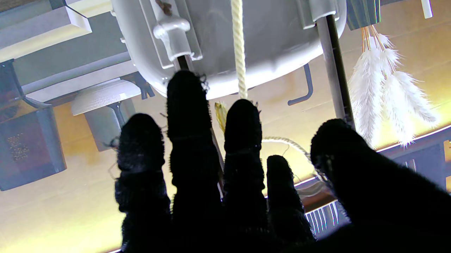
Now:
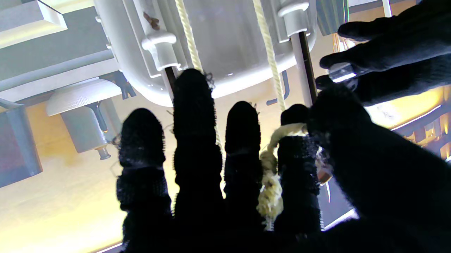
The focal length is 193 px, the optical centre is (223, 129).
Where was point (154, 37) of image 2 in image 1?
[166, 22]
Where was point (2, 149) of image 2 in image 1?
[32, 147]
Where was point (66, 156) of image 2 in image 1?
[88, 155]
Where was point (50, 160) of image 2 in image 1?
[74, 158]
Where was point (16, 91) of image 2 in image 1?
[45, 92]
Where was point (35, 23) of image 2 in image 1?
[63, 27]
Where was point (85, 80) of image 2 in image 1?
[107, 81]
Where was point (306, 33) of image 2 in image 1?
[334, 17]
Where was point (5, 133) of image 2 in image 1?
[34, 131]
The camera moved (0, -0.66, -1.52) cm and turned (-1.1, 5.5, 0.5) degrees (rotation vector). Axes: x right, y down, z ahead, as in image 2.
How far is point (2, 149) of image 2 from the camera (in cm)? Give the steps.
In image 1: (32, 147)
Lens distortion: too large to triangulate
Depth by eye ≈ 38.8 cm
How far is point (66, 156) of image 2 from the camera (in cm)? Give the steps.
In image 1: (88, 155)
Lens distortion: small
Corrected for the turn = (88, 155) rotated by (1.1, -5.5, -0.5) degrees = (59, 154)
Disparity in x = 59 - 66 = -7 px, too small to triangulate
Depth by eye ≈ 40.9 cm
